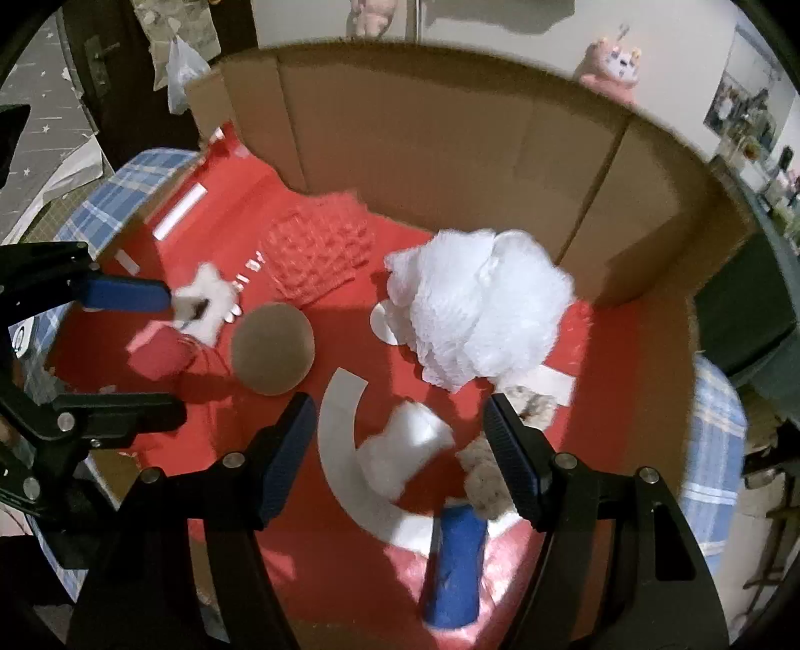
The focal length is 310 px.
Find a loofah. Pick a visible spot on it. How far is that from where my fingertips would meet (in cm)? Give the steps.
Where the fingertips would meet: pixel (399, 404), depth: about 12.9 cm
Loofah: pixel (480, 320), depth: about 13.1 cm
Ahead = object depth - fingertip depth = 13.1 - 12.9 = 0.2 cm
Right of the fingertips: about 3.5 cm
Down from the fingertips: about -3.6 cm
Straight-line distance = sqrt(ahead^2 + right^2 + down^2) = sqrt(0.2^2 + 3.5^2 + (-3.6)^2) = 5.0 cm
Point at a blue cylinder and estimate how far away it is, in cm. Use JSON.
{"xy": [455, 565], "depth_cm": 11.0}
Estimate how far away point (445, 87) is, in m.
0.128
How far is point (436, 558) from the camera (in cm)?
12.4
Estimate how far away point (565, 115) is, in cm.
10.9
